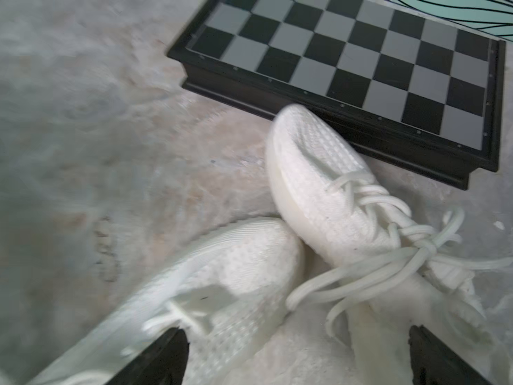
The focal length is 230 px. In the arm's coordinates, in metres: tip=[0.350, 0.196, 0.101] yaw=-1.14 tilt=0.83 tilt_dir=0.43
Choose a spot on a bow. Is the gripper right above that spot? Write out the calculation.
Bow: pixel (422, 248)
Spot straight below the gripper: (292, 321)
Error right in the image: about 0.079 m
Error up in the image: about 0.042 m
Image right, in the arm's axes = (cos(yaw), sin(yaw)) = (cos(-1.14), sin(-1.14)) = (0.418, -0.909)
Image up, in the arm's axes = (-sin(yaw), cos(yaw)) = (0.909, 0.418)
Move = error right * image right + error up * image up = 0.079 * (0.418, -0.909) + 0.042 * (0.909, 0.418) = (0.071, -0.054) m
Target = tip + move = (0.350, 0.196) + (0.071, -0.054) = (0.421, 0.142) m
Length of the move = sqrt(0.071^2 + (-0.054)^2) = 0.089 m
Lined up (within 0.02 m)? 0.089 >= 0.02, so no
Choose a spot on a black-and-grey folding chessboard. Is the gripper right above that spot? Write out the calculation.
Black-and-grey folding chessboard: pixel (350, 65)
Spot straight below the gripper: (292, 321)
Error right in the image: about 0.055 m
Error up in the image: about 0.219 m
Image right, in the arm's axes = (cos(yaw), sin(yaw)) = (cos(-1.14), sin(-1.14)) = (0.418, -0.909)
Image up, in the arm's axes = (-sin(yaw), cos(yaw)) = (0.909, 0.418)
Move = error right * image right + error up * image up = 0.055 * (0.418, -0.909) + 0.219 * (0.909, 0.418) = (0.222, 0.042) m
Target = tip + move = (0.350, 0.196) + (0.222, 0.042) = (0.572, 0.238) m
Length of the move = sqrt(0.222^2 + 0.042^2) = 0.226 m
Lined up (within 0.02 m)? 0.226 >= 0.02, so no
